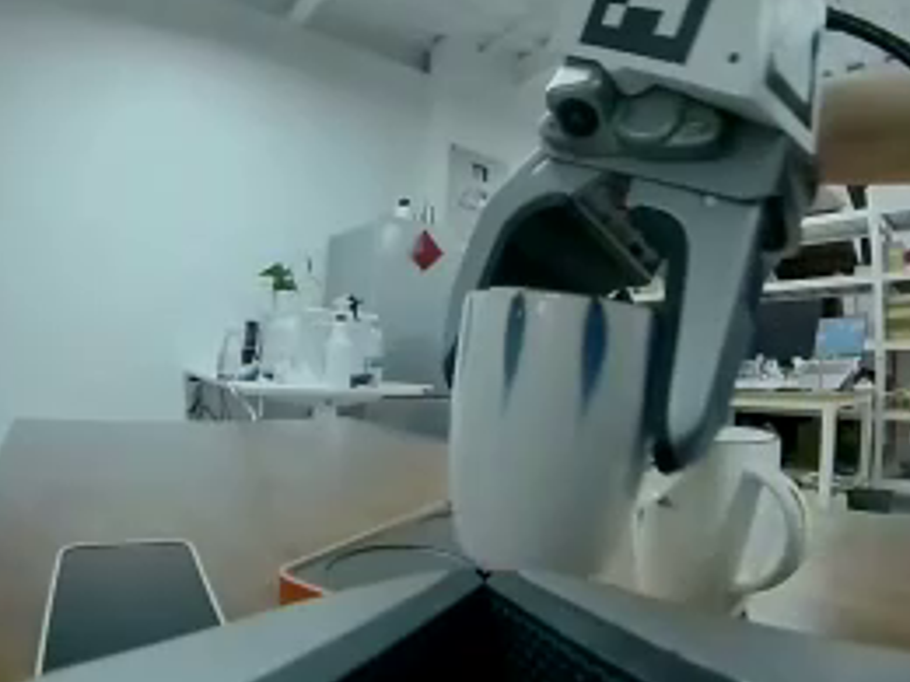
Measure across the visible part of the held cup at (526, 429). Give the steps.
Actual size ≈ 6.3 cm
Edge pixels: (449, 423), (645, 439)
Size in pixels = √((645 - 449)² + (439 - 423)²) = 197 px
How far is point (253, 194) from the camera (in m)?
2.680
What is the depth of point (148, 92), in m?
2.360
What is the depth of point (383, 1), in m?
2.979
